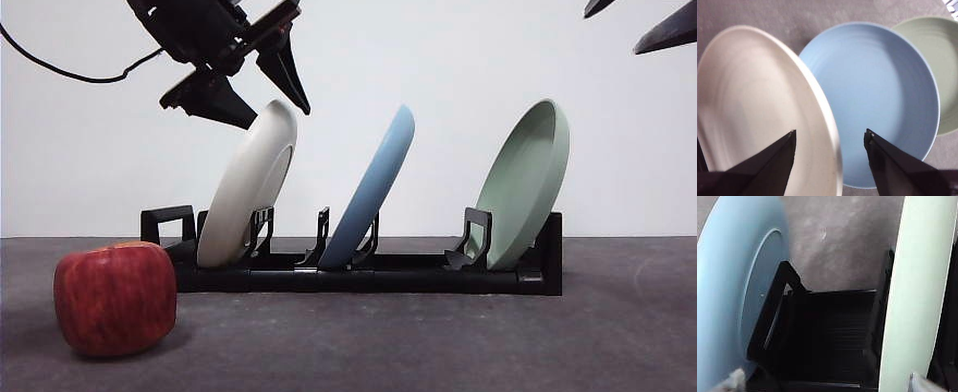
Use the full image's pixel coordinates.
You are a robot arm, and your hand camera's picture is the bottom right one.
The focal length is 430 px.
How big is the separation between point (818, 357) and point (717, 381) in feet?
0.398

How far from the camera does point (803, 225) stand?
22.42 inches

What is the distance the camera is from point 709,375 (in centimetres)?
31.7

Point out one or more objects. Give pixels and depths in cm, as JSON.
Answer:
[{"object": "rack", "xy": [829, 333], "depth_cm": 43.5}]

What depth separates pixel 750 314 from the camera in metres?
0.359

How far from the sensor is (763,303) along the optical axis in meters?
0.392

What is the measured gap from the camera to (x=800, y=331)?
1.467 ft

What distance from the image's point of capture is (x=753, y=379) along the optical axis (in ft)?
1.359

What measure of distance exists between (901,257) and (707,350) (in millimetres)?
159

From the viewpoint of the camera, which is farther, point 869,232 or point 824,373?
point 869,232

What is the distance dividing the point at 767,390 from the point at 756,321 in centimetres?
7.8

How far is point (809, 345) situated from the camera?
0.436 metres

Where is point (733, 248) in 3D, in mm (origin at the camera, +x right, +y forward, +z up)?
(-66, 302, 32)

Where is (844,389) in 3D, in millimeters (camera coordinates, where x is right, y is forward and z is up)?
(15, 374, -84)

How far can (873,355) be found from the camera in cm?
35.3

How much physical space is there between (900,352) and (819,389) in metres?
0.178

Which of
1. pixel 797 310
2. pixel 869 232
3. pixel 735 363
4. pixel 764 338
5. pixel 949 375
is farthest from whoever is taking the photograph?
pixel 869 232

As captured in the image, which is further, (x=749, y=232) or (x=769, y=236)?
(x=769, y=236)
